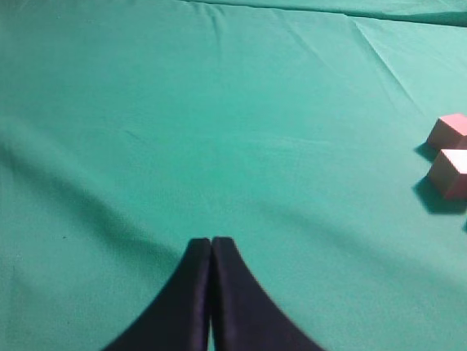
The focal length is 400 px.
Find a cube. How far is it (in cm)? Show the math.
Position in the image: (447, 173)
Edges: (446, 149), (446, 198)
Span in pixels = 198 − 149 = 49 px
Physical span ≈ 3.7 cm
Distance = focal length × physical span / span in pixels = 400 × 3.7 / 49 = 30.2 cm
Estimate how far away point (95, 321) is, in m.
0.20
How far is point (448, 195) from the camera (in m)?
0.30
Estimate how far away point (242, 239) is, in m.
0.26
